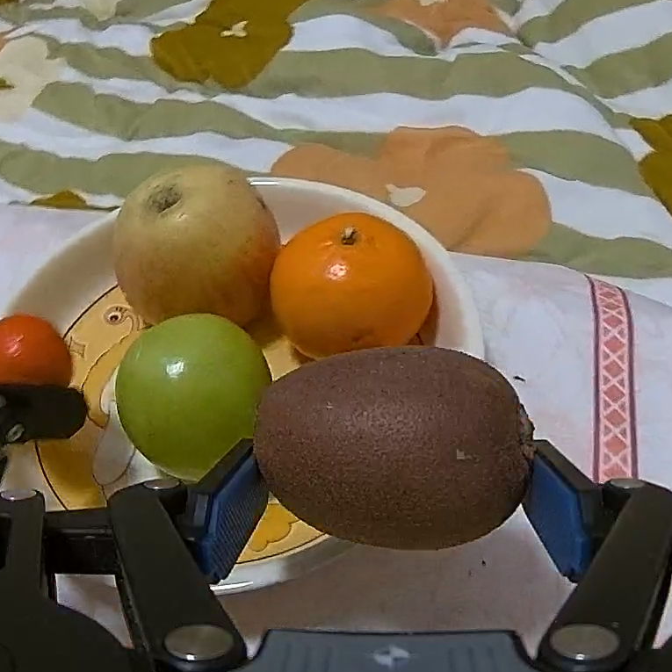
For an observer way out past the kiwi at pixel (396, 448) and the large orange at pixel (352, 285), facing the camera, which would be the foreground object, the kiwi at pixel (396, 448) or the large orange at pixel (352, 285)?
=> the large orange
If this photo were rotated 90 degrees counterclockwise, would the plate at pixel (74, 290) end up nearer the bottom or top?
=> bottom
